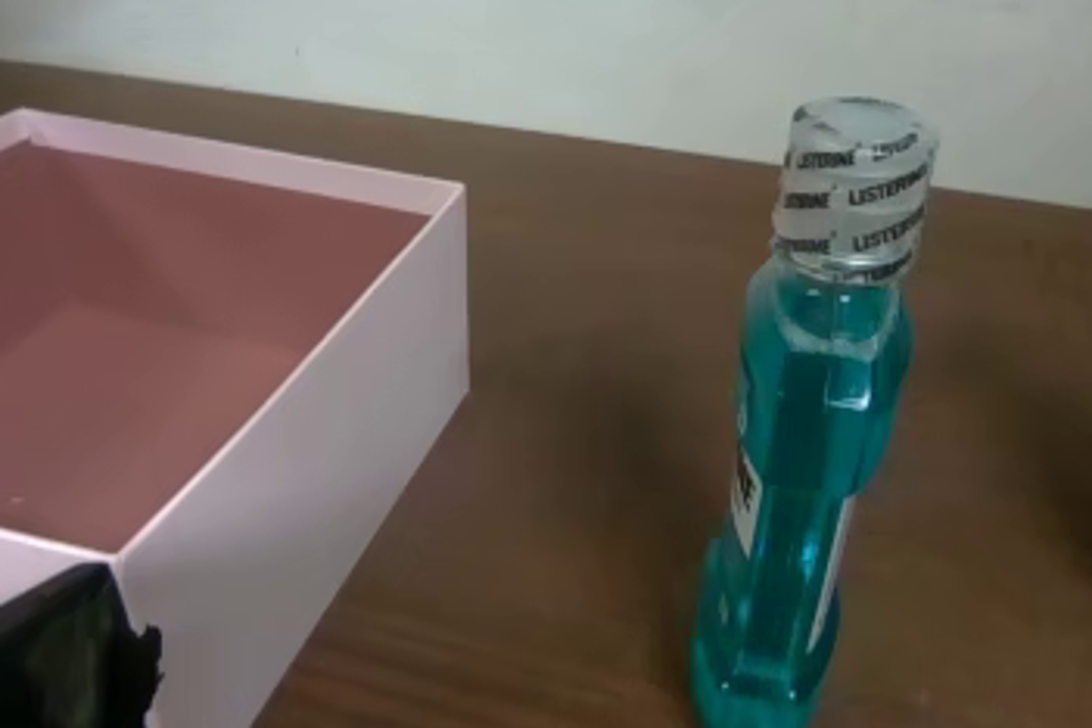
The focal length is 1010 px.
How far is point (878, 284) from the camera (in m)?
0.21
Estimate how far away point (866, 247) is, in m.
0.21
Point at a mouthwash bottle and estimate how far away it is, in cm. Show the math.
Pixel: (826, 346)
Endpoints: (737, 417), (887, 440)
Span in pixels = √((887 - 737)² + (440 - 417)²) = 152 px
Physical span ≈ 3.3 cm
Depth = focal length · physical span / span in pixels = 1010 · 3.3 / 152 = 21.9 cm
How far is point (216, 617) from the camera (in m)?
0.24
